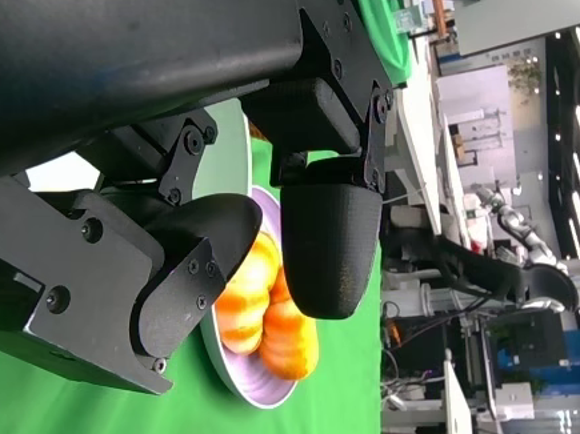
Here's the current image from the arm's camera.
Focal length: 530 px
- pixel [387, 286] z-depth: 3.06 m
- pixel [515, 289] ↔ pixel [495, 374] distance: 1.88 m
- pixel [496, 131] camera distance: 5.74 m
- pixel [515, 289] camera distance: 2.03 m
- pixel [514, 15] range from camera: 1.38 m
